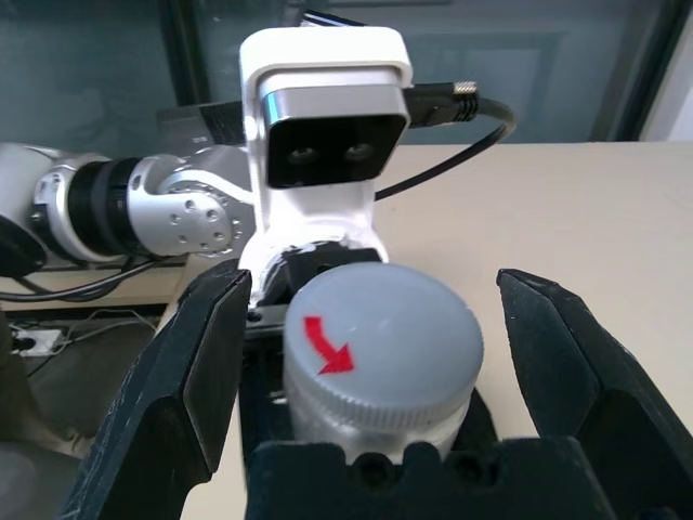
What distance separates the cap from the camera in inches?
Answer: 4.3
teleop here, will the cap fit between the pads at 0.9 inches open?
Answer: Nope.
